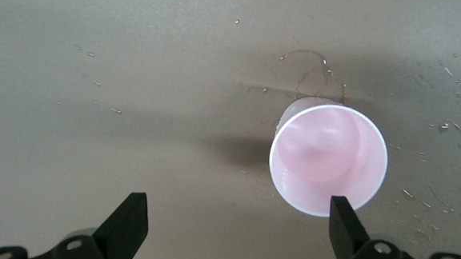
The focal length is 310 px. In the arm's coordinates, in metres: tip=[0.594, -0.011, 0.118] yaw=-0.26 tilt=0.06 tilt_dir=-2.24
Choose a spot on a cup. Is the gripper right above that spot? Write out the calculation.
Cup: at (328, 159)
Where the gripper would land: (251, 142)
Error right in the image ≈ 0.070 m
Error up in the image ≈ -0.014 m
Image right, in the arm's axes = (cos(yaw), sin(yaw)) = (cos(-0.26), sin(-0.26)) = (0.966, -0.257)
Image up, in the arm's axes = (-sin(yaw), cos(yaw)) = (0.257, 0.966)
Move = error right × image right + error up × image up = 0.070 × (0.966, -0.257) + (-0.014) × (0.257, 0.966) = (0.064, -0.032) m
Goal = tip + move = (0.594, -0.011) + (0.064, -0.032) = (0.658, -0.043) m
Length of the move = √(0.064² + (-0.032)²) = 0.072 m
Lined up (within 0.02 m)? 0.072 ≥ 0.02, so no
